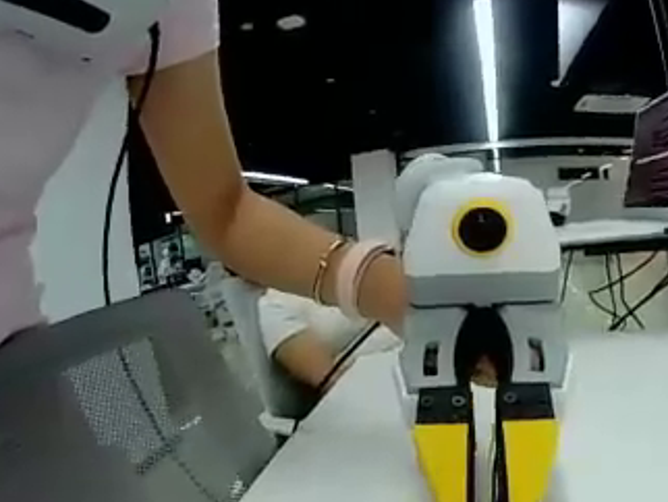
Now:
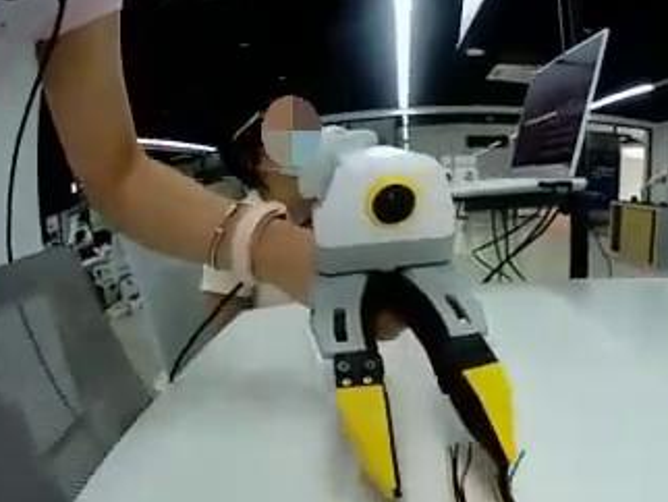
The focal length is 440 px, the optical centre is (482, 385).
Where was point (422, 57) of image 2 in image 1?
[509, 89]
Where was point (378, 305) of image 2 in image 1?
moved
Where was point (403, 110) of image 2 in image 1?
[493, 144]
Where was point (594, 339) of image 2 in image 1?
out of view
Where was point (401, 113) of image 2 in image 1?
[491, 146]
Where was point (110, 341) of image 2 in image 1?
[229, 389]
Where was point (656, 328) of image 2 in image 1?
out of view
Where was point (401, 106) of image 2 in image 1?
[491, 139]
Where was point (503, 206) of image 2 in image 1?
[624, 250]
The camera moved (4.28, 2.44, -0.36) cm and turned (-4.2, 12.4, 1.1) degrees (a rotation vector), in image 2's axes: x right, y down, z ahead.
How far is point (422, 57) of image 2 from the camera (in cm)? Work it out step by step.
In image 1: (509, 89)
Lens distortion: too large to triangulate
Depth ≈ 388.4 cm
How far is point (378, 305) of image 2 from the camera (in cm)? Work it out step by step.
In image 1: it moved, so can't triangulate
Depth ≈ 24.3 cm
